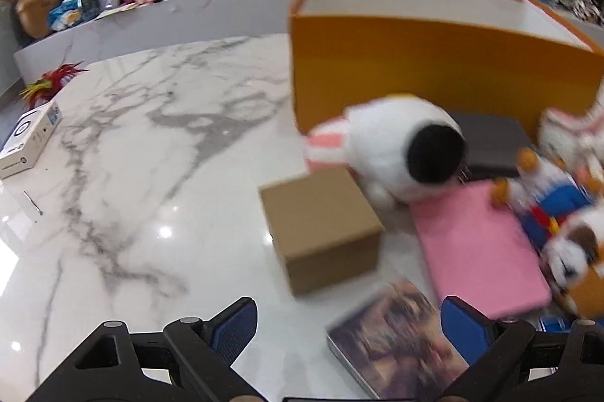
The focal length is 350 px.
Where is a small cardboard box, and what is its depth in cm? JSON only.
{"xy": [319, 230], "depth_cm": 19.5}
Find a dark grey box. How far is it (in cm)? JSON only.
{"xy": [489, 139], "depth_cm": 26.8}
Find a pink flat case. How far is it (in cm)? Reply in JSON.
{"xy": [476, 243], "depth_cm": 21.5}
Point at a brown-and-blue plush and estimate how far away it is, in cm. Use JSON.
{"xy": [589, 266], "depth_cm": 16.3}
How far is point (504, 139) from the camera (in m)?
0.27
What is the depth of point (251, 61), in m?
0.44
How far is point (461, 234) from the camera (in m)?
0.22
